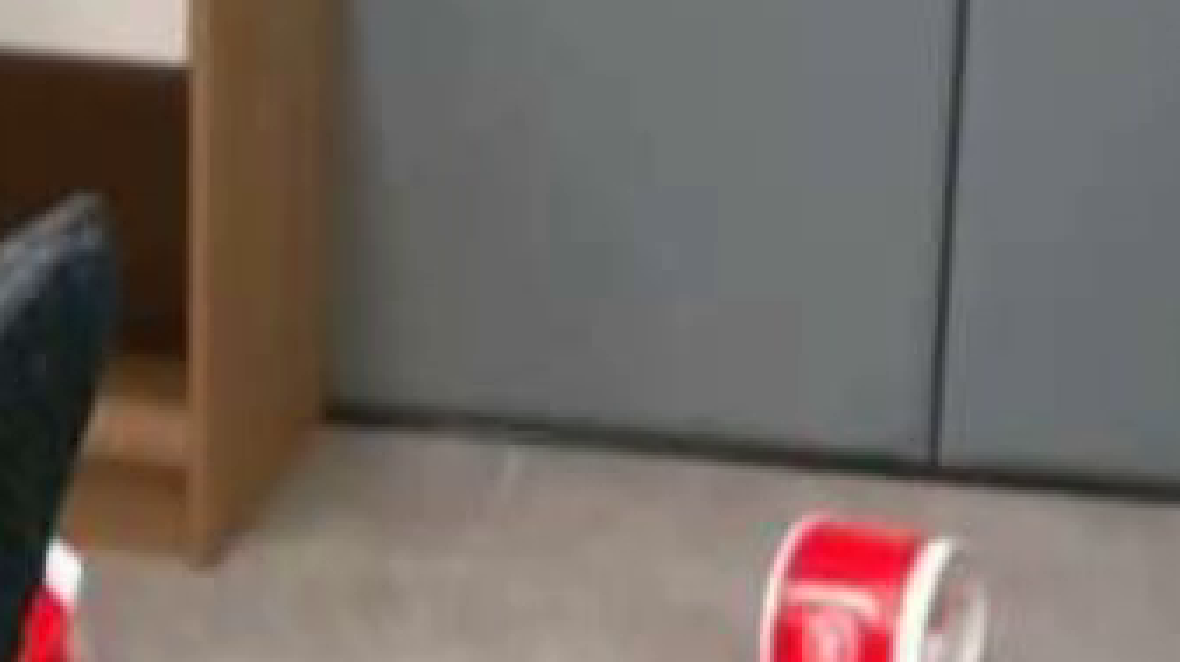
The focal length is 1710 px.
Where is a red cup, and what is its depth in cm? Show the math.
Position in the image: (877, 611)
Edge pixels: (763, 597), (980, 651)
Span in pixels = √((980 - 763)² + (651 - 597)²) = 224 px
Real span ≈ 15.1 cm
Distance = focal length · real span / span in pixels = 1710 · 15.1 / 224 = 115.3 cm
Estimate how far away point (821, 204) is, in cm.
148.6
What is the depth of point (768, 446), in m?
1.519
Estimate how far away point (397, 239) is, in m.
1.512
